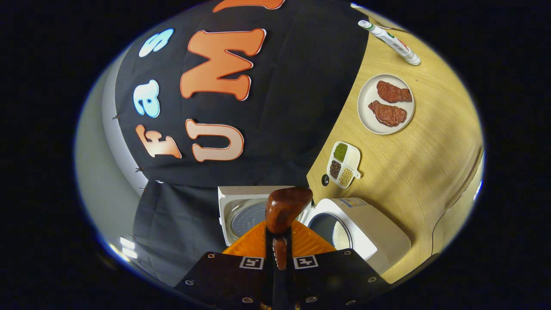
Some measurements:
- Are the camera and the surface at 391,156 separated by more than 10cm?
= yes
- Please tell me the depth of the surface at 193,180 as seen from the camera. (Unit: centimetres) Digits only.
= 73.7
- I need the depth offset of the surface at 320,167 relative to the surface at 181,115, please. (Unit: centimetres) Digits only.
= 19.7
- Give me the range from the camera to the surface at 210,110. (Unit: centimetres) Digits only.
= 49.3
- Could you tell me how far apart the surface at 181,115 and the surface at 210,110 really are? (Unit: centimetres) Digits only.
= 15.6
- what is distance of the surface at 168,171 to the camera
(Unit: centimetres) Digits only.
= 68.2
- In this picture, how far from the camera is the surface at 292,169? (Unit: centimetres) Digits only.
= 78.3
